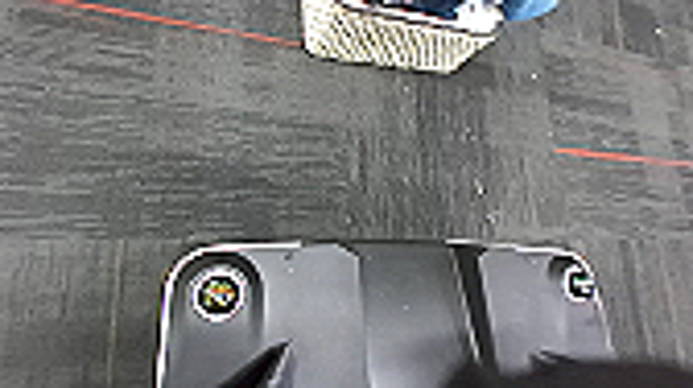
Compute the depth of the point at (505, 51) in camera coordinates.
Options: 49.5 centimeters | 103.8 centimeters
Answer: 103.8 centimeters
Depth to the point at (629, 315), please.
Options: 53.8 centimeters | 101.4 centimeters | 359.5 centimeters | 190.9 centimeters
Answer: 101.4 centimeters
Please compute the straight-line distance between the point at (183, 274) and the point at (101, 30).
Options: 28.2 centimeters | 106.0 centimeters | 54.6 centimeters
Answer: 54.6 centimeters
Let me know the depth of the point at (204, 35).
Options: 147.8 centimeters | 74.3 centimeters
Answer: 74.3 centimeters
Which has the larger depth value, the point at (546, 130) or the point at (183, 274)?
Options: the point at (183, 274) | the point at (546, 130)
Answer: the point at (546, 130)
